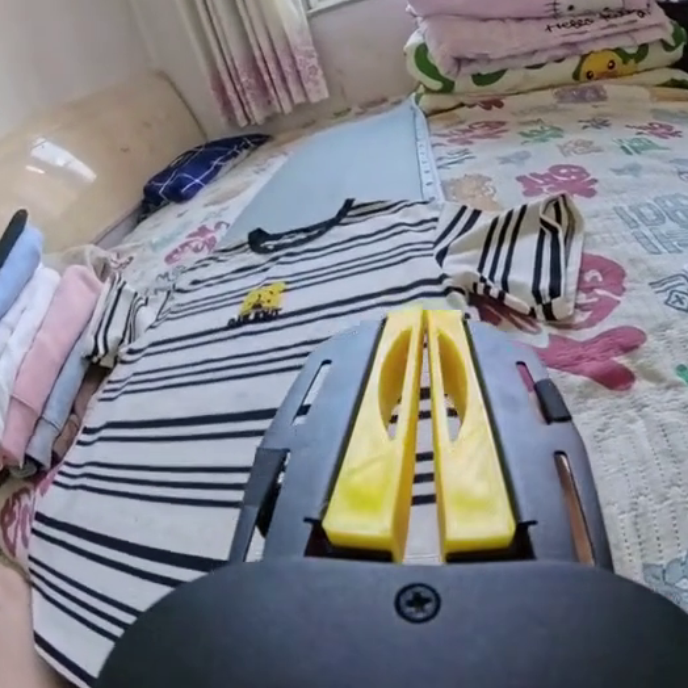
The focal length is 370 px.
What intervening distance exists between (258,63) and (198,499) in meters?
2.35

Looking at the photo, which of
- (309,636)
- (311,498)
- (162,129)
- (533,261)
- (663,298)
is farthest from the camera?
(162,129)

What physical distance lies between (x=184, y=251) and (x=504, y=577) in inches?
48.26

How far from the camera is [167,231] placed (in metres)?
1.35

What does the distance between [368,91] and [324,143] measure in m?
0.93

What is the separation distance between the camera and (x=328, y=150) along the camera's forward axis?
1.33 m

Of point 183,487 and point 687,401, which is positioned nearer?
point 687,401

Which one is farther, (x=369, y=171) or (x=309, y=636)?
(x=369, y=171)

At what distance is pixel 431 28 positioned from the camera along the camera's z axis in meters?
1.08

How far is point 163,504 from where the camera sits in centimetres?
42.7

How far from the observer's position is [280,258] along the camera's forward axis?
2.452 ft

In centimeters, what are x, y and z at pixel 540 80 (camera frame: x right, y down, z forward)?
(71.2, -102.5, 105.8)

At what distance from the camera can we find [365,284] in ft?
1.88

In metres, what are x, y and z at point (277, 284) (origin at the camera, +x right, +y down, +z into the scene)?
(-0.124, -0.108, 0.676)

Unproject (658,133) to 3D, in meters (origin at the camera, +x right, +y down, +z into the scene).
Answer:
(0.819, -0.572, 0.643)

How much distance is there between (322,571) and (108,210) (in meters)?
2.25

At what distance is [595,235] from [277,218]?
0.76 metres

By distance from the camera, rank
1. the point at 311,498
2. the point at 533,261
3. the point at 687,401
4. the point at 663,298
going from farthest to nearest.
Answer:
the point at 533,261
the point at 663,298
the point at 687,401
the point at 311,498

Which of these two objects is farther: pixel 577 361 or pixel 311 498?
pixel 577 361

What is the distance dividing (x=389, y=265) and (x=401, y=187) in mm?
350

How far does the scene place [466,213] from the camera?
2.100ft

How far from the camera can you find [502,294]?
443 millimetres

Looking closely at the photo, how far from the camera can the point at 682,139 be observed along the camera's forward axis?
0.58 m
